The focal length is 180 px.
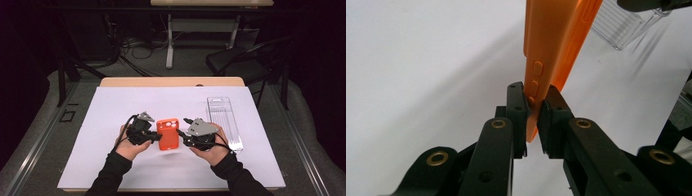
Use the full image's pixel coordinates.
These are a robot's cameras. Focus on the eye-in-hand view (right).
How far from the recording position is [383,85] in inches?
7.57

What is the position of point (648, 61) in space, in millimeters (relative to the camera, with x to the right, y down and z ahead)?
(204, -57, 275)

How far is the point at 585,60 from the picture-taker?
254 millimetres

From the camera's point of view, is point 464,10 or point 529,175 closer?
point 529,175

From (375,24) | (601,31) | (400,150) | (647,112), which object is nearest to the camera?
(400,150)

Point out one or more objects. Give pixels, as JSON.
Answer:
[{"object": "phone case", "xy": [550, 49]}]

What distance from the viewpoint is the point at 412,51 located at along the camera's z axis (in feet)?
0.695

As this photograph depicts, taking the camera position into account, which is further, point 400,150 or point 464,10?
point 464,10

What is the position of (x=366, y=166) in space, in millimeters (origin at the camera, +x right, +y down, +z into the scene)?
(-143, 65, 165)

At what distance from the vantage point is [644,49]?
0.925ft

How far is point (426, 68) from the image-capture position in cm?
20.8

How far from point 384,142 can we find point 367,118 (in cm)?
3.1

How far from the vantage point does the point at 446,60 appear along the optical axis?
21.6cm

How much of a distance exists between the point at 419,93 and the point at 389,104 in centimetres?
3.0

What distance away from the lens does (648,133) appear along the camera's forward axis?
231mm

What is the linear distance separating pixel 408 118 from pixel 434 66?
0.066 m

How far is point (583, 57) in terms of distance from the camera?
254 mm

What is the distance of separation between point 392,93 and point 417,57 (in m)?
0.050
